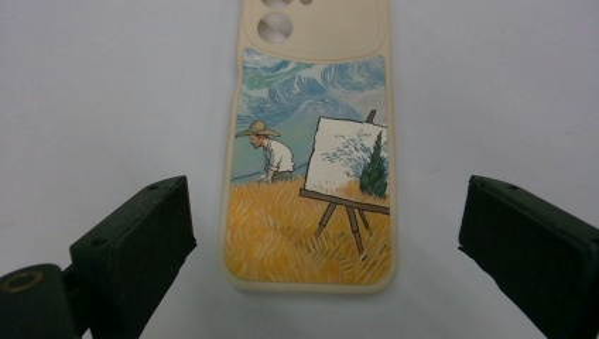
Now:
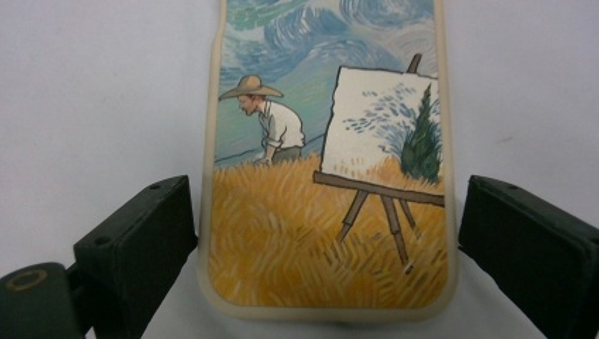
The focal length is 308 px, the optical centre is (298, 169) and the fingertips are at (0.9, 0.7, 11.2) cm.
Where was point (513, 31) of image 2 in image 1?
[443, 95]
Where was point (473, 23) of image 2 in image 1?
[415, 88]
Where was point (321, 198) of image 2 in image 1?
[304, 207]
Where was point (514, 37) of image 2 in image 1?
[444, 99]
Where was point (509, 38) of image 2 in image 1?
[440, 100]
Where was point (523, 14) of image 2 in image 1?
[450, 83]
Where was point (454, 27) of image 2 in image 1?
[401, 91]
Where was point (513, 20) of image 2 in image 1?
[443, 87]
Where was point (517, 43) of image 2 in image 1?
[446, 103]
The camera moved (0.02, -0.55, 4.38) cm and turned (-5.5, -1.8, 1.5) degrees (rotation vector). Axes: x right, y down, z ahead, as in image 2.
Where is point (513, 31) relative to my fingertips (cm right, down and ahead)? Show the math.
Match in image 1: (443, 95)
Lens distortion: small
Without the rotation = (443, 95) rotated by (5.5, 1.8, -1.5) degrees = (457, 57)
Parallax in x = 457 − 513 = -56 px
Pixels from centre = 457 − 298 = 159 px
Depth = (focal length × move right − pixels from centre × move ahead) / parallax = (308 × 0.02 − 159 × 4.38) / (-56) = (6.16 − 696.42) / (-56) = -690.26 / (-56) = 12.3 cm
Right of the camera = (x − centre x) × depth / focal length = (513 − 298) × 12.3 / 308 = 8.6 cm
Down from the camera = (y − centre y) × depth / focal length = (31 − 169) × 12.3 / 308 = -5.5 cm
From the fingertips = (right, down, depth) − fingertips = (8.6, -5.5, 12.3) − (0.9, 0.7, 11.2) = (7.7, -6.2, 1.1) cm
Between the fingers? no
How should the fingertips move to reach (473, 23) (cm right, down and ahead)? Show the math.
Match in image 1: (415, 88)
Lens distortion: small
Without the rotation = (415, 88) rotated by (5.5, 1.8, -1.5) degrees = (427, 51)
Parallax in x = 427 − 473 = -46 px
Pixels from centre = 427 − 298 = 129 px
Depth = (focal length × move right − pixels from centre × move ahead) / parallax = (308 × 0.02 − 129 × 4.38) / (-46) = (6.16 − 565.02) / (-46) = -558.86 / (-46) = 12.1 cm
Right of the camera = (x − centre x) × depth / focal length = (473 − 298) × 12.1 / 308 = 6.9 cm
Down from the camera = (y − centre y) × depth / focal length = (23 − 169) × 12.1 / 308 = -5.7 cm
From the fingertips = (right, down, depth) − fingertips = (6.9, -5.7, 12.1) − (0.9, 0.7, 11.2) = (6.0, -6.4, 0.9) cm
Between the fingers? no
